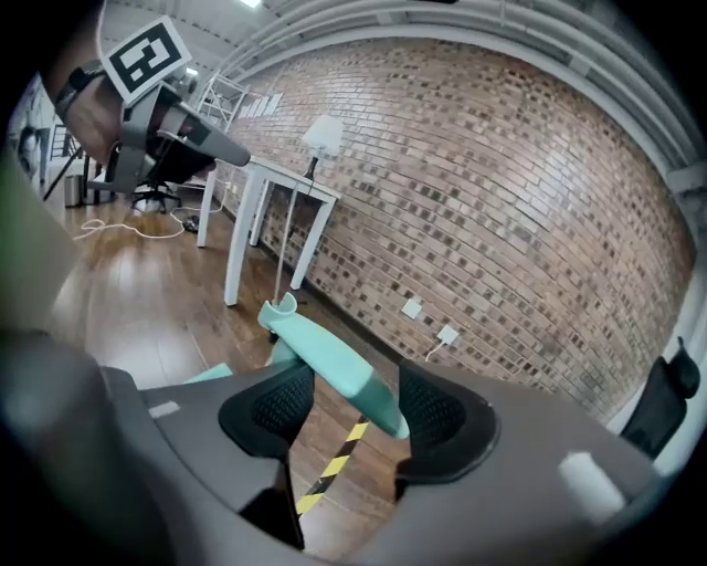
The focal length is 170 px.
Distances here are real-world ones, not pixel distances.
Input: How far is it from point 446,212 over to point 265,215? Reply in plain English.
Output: Point 265,215 lies at a distance from point 446,212 of about 1492 millimeters.
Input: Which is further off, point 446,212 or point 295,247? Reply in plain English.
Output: Comparing point 446,212 with point 295,247, the object at greater depth is point 295,247.
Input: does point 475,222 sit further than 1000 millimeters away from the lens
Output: Nope.
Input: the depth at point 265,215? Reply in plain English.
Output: The distance between the lens and point 265,215 is 1398 millimeters.
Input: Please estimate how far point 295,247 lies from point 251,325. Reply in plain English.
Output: Measured in 3D, the distance from point 295,247 to point 251,325 is 713 millimeters.
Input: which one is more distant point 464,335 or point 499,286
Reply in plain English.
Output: Of the two, point 464,335 and point 499,286, the farther is point 464,335.
